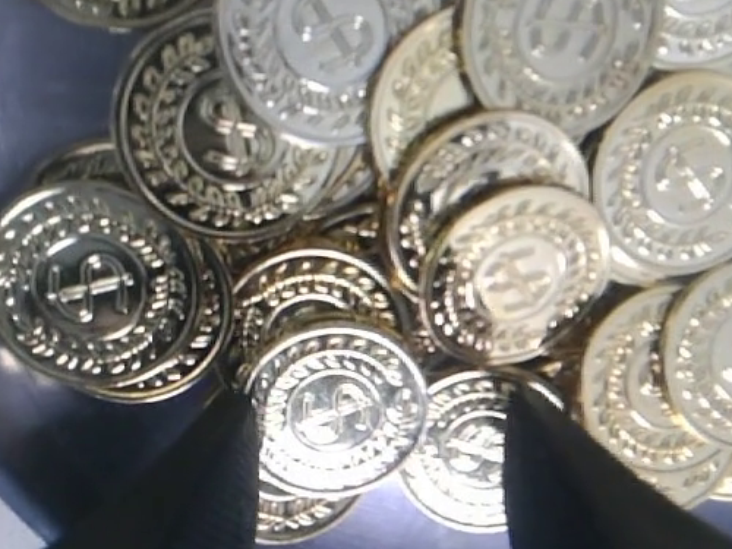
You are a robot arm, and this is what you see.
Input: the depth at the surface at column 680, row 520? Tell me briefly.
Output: I'd say 0.080 m.
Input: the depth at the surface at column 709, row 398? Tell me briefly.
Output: I'd say 0.130 m.
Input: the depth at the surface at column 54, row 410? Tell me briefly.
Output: I'd say 0.123 m.
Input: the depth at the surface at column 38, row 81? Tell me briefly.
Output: I'd say 0.111 m.
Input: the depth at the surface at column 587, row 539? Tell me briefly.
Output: I'd say 0.082 m.
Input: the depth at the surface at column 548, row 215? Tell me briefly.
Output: I'd say 0.117 m.
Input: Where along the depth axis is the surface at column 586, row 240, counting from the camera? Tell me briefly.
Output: 0.121 m from the camera.
